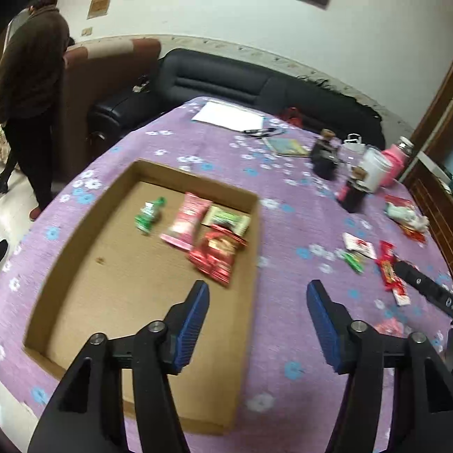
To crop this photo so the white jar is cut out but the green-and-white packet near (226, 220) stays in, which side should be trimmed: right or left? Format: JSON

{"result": "right"}

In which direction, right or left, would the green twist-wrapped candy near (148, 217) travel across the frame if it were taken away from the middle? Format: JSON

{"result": "left"}

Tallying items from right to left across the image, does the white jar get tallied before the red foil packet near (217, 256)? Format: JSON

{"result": "yes"}

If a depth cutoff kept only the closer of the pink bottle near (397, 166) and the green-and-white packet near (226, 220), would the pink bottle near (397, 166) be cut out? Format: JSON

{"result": "yes"}

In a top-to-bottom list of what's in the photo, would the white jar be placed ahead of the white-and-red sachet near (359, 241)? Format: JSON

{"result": "yes"}

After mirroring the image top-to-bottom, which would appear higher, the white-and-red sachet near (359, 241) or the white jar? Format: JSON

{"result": "the white-and-red sachet"}

